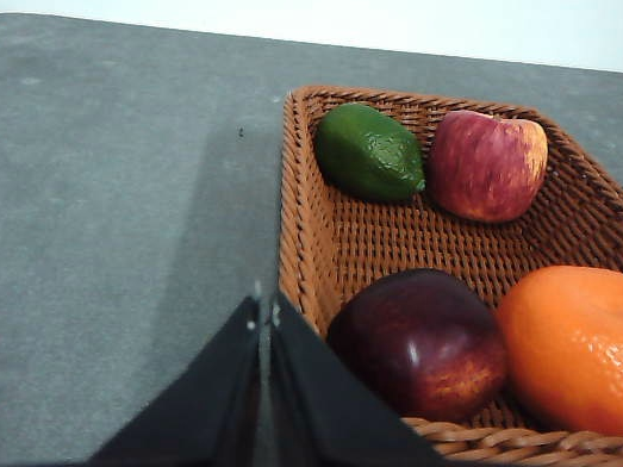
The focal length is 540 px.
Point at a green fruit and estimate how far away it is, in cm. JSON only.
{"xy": [367, 154], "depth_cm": 35.0}
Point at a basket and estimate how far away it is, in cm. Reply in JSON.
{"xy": [341, 243], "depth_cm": 33.2}
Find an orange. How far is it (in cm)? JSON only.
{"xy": [566, 318], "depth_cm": 21.4}
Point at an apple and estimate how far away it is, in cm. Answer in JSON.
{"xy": [417, 336], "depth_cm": 19.8}
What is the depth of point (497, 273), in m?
0.323
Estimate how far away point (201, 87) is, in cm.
55.5
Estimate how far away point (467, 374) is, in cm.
19.5
